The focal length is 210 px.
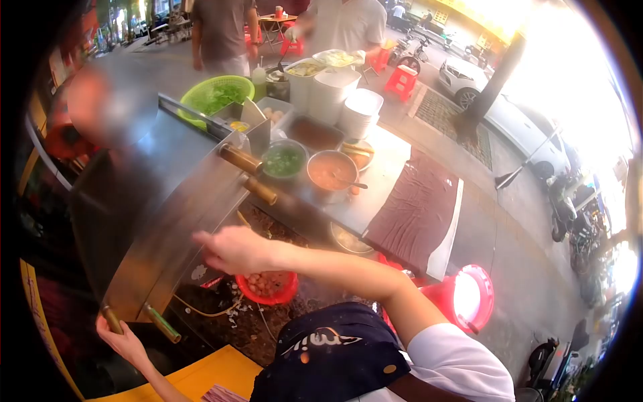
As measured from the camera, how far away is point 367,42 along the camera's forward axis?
2.970ft

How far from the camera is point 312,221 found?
1.089 m

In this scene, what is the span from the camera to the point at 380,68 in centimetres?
354.2

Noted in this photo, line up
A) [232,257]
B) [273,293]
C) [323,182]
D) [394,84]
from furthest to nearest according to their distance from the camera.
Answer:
[394,84], [273,293], [323,182], [232,257]

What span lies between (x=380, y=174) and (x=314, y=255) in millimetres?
667

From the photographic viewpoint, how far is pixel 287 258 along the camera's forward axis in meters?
0.273

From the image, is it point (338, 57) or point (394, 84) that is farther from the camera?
point (394, 84)

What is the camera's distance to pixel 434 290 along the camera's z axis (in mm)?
927

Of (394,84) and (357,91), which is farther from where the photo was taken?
(394,84)

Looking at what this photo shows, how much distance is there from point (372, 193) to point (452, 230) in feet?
1.367

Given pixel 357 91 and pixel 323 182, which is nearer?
pixel 323 182

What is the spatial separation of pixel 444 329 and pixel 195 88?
1.178 m

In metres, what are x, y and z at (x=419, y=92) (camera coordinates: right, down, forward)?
(1.811, -2.236, 3.350)

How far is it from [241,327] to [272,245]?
1.240 metres

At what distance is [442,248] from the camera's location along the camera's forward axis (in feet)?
2.461

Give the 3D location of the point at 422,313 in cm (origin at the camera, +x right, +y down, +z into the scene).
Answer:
(13.3, 15.1, 23.9)

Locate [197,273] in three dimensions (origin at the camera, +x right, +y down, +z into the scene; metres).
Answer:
(-0.577, 0.303, 0.749)

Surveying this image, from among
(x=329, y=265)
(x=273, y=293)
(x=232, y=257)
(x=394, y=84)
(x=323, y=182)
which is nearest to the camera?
(x=232, y=257)

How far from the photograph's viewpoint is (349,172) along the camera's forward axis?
2.419 feet

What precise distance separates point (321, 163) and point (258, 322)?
1.156 m

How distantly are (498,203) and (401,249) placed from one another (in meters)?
2.775

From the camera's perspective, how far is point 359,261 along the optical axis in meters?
0.318

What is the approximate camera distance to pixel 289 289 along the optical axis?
3.443ft
